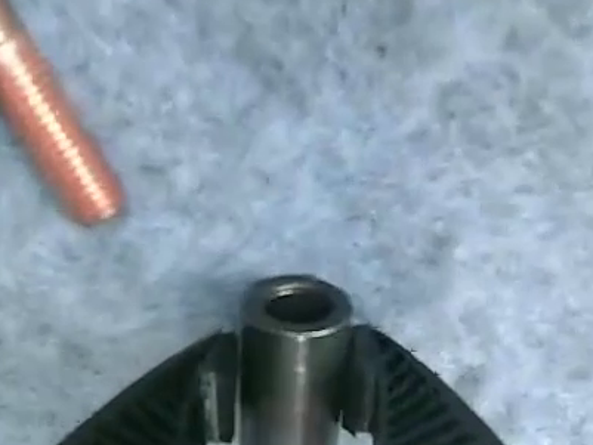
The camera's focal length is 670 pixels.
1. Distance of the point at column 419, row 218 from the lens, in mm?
Close to 112 mm.
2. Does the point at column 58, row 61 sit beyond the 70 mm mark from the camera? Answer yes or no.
Yes
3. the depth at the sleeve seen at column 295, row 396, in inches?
Depth: 4.3 in.
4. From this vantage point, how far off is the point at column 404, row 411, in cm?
The depth is 10.1 cm.
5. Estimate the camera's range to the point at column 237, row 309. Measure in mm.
About 120 mm from the camera.
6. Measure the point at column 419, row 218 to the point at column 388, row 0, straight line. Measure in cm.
Approximately 3.6 cm.
